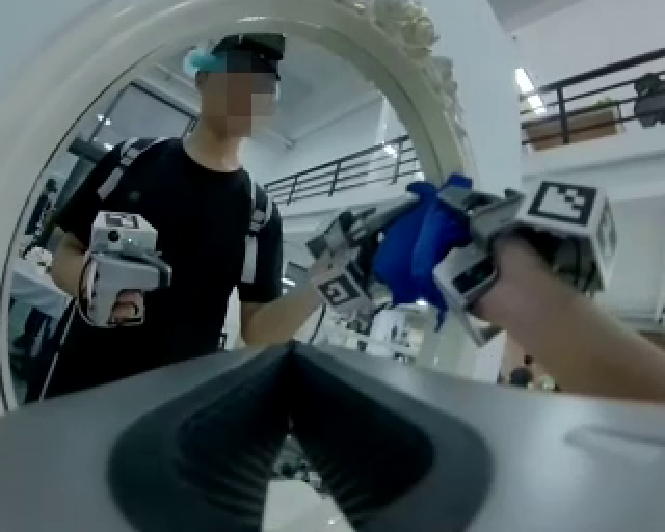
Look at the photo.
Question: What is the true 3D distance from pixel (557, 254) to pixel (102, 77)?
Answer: 36.9 centimeters.

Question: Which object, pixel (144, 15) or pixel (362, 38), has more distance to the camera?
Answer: Pixel (362, 38).

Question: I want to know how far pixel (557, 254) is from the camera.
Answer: 24.1 centimeters.

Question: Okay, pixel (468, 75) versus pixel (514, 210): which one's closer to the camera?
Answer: Pixel (514, 210).

